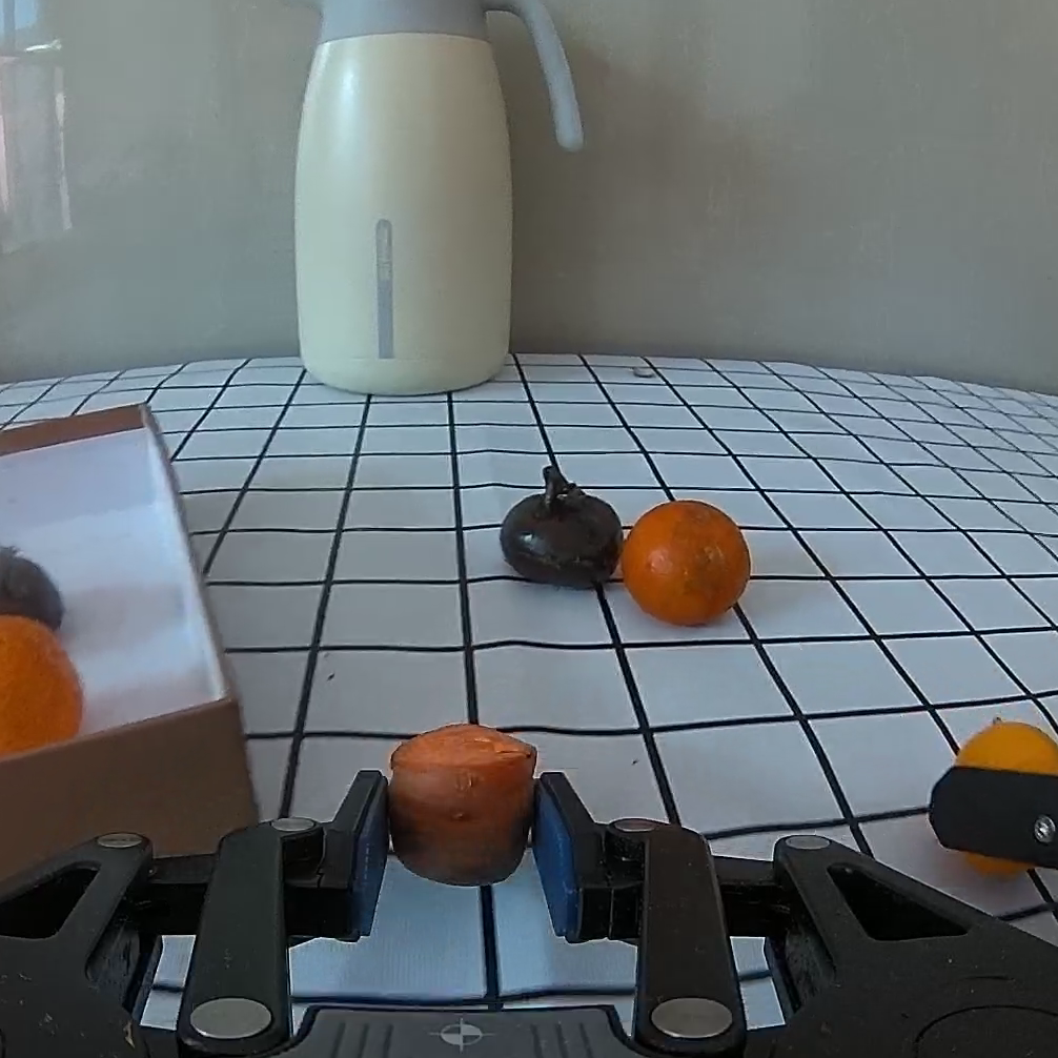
Quick one: in the image, is the dark fruit at <558, 533> right of the orange at <9, 680> or left of it?
right
The orange at <9, 680> is the target. Which way does the cream thermos jug have to move in the image to reach it, right or left?
left
With respect to the orange at <9, 680>, does the cream thermos jug appear down or up in the frame?
up
Compared with the dark fruit at <558, 533>, is the cream thermos jug down or up in the picture?
up
Would the robot find the dark fruit at <558, 533> narrow enough for its fingers, which open to 9 cm? Return a boolean.
true
